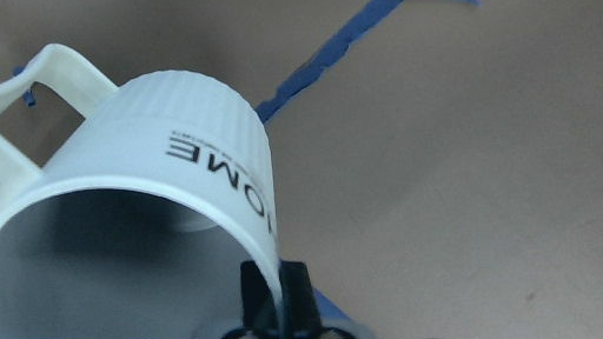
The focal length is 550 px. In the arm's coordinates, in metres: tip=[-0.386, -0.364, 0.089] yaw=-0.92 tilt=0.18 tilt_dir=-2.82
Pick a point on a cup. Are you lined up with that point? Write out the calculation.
Cup: at (112, 247)
Going straight down, the gripper lands at: (268, 164)
Offset right in the image ≈ -0.059 m
Offset up in the image ≈ -0.010 m
Image right, in the arm's axes = (cos(yaw), sin(yaw)) = (cos(-0.92), sin(-0.92)) = (0.606, -0.796)
Image up, in the arm's axes = (-sin(yaw), cos(yaw)) = (0.796, 0.606)
Move = offset right · image right + offset up · image up = -0.059 · (0.606, -0.796) + (-0.010) · (0.796, 0.606) = (-0.044, 0.041) m
Goal = tip + move = (-0.386, -0.364) + (-0.044, 0.041) = (-0.430, -0.323) m
Distance to move = √((-0.044)² + 0.041²) = 0.060 m
Lined up (within 0.02 m)? 0.060 ≥ 0.02, so no
